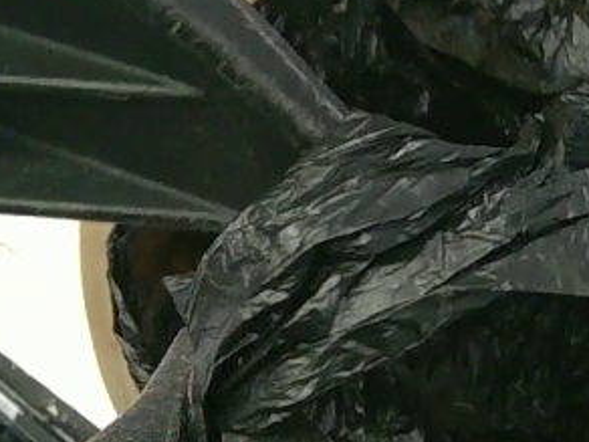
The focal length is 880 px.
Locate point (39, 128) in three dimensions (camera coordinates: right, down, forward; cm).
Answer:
(-3.9, -1.4, 13.2)

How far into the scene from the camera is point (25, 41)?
0.117 metres

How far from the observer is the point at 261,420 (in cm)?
9.9

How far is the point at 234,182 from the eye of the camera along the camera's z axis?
122 mm

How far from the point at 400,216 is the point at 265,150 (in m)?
0.020

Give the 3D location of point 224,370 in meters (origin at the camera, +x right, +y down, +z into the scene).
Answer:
(-0.009, 0.019, 0.109)

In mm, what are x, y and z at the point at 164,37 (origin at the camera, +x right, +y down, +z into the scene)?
(-16, -22, 106)

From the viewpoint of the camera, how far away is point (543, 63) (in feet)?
0.564

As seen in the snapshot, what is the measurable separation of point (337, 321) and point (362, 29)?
7.4 cm

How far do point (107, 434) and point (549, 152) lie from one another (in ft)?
0.218

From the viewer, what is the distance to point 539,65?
0.171 meters

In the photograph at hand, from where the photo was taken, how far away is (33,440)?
22.75 inches

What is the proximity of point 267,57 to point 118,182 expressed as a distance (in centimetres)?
3.5

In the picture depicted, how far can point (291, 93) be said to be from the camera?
10.9 cm

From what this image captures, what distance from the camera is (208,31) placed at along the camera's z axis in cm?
10.4

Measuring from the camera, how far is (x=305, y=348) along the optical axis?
0.106 meters
